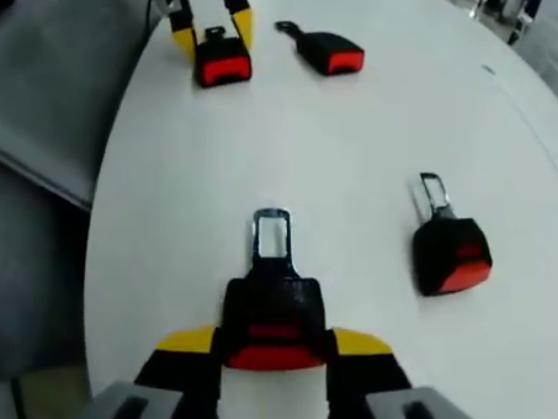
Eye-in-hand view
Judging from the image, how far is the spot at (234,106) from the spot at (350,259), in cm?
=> 16.1
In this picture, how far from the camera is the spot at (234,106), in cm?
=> 21.8
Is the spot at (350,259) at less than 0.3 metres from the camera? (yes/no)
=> Yes
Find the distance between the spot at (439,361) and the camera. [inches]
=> 4.9
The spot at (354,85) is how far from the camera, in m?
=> 0.242
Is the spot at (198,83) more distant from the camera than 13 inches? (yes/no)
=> No
